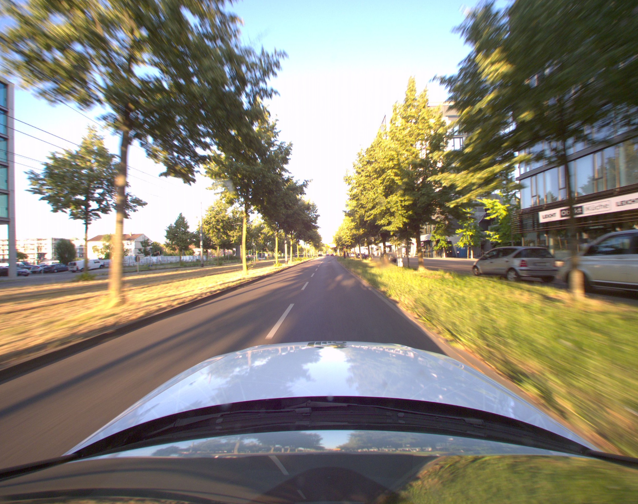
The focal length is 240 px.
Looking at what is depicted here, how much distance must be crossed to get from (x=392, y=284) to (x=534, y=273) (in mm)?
6192

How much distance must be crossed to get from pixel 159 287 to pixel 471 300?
12.2 meters

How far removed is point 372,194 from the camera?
13512 mm

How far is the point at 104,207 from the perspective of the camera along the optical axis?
695 inches

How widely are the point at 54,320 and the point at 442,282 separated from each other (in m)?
12.4

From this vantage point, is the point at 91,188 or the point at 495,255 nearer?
the point at 495,255

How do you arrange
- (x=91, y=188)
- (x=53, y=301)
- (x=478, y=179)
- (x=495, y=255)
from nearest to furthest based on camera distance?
1. (x=478, y=179)
2. (x=53, y=301)
3. (x=495, y=255)
4. (x=91, y=188)

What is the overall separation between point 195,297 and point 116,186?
3679mm

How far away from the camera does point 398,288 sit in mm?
8402

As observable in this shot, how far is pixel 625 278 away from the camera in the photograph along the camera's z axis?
6.31 metres

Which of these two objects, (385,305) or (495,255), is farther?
(495,255)

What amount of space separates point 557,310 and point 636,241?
345 centimetres

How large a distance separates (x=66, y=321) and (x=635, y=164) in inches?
1207

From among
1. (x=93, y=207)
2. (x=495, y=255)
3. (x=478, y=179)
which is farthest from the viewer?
(x=93, y=207)

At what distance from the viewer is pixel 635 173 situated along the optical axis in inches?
579

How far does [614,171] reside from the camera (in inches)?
641

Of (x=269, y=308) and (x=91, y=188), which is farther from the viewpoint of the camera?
(x=91, y=188)

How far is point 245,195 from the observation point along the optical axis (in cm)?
1485

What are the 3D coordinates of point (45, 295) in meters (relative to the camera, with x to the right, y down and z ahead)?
(-10.91, 1.70, 9.85)

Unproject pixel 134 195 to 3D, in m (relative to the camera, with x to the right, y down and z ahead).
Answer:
(-14.76, -4.46, 19.54)

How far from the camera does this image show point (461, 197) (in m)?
7.14

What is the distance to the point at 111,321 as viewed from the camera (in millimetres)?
4970

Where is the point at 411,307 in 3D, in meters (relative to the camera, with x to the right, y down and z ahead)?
(2.34, 1.37, 5.97)
